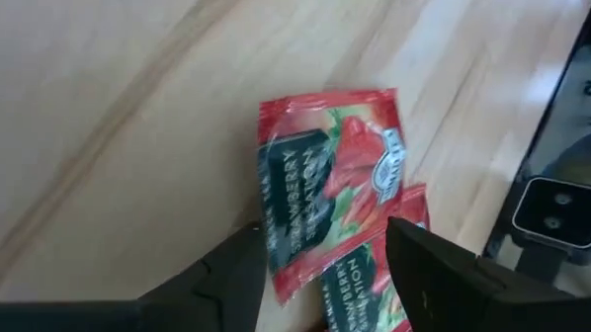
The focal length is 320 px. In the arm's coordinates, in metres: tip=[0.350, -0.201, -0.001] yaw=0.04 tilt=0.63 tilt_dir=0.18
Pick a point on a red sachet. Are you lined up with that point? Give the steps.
Red sachet: pixel (326, 205)
Going straight down, the gripper lands at: (323, 227)
Gap right in the image ~ -0.003 m
Gap up in the image ~ 0.010 m
Image right, in the arm's axes = (cos(yaw), sin(yaw)) = (cos(0.04), sin(0.04)) = (0.999, 0.040)
Image up, in the arm's axes = (-sin(yaw), cos(yaw)) = (-0.040, 0.999)
Move = gap right * image right + gap up * image up = -0.003 * (0.999, 0.040) + 0.010 * (-0.040, 0.999) = (-0.003, 0.010) m
Target = tip + move = (0.350, -0.201) + (-0.003, 0.010) = (0.347, -0.191) m
Length of the move = sqrt((-0.003)**2 + 0.010**2) = 0.010 m
Lined up (within 0.02 m)? 0.010 < 0.02, so yes
